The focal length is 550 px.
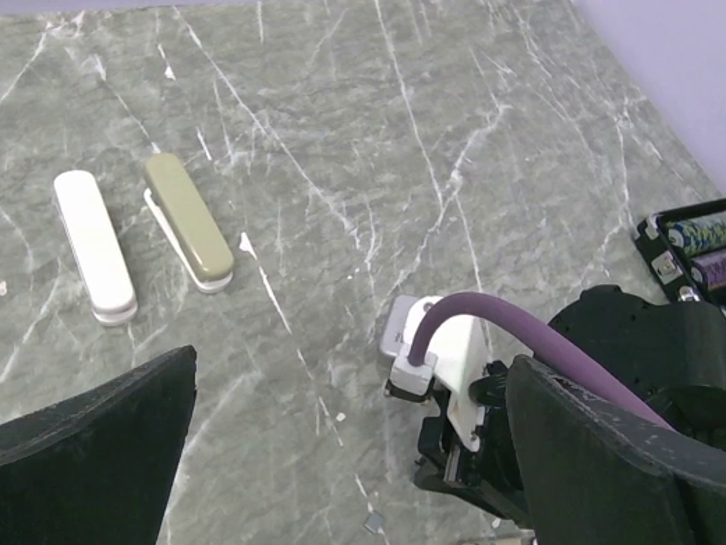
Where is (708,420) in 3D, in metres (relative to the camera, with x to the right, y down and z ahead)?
(0.129, 0.055, 0.197)

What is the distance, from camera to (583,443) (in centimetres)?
9.3

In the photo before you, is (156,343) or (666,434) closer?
(666,434)

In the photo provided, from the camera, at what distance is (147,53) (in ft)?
1.729

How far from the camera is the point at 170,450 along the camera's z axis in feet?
0.427

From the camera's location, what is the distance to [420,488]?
38.6 cm

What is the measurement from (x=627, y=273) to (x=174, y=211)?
453mm

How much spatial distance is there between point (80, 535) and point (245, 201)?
40.7 cm

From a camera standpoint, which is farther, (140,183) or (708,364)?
(140,183)

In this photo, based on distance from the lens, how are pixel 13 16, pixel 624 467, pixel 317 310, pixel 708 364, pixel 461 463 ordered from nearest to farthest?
pixel 624 467 < pixel 708 364 < pixel 461 463 < pixel 317 310 < pixel 13 16

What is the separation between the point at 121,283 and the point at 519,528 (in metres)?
0.341

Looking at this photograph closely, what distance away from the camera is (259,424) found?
1.276ft

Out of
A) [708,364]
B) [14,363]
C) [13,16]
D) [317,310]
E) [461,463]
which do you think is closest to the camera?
[708,364]

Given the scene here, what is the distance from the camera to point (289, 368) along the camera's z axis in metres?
0.416

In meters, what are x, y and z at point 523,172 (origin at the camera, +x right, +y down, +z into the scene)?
(0.176, -0.109, 0.599)

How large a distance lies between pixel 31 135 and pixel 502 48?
54.2 centimetres

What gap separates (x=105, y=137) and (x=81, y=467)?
1.448 ft

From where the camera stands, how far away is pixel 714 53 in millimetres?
695

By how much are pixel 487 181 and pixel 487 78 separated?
16.2 cm

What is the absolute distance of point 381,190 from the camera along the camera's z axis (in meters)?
0.528

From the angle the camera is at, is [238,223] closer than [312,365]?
No

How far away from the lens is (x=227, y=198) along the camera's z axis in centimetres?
47.4

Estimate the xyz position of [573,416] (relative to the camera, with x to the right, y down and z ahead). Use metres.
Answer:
(0.039, 0.026, 0.098)
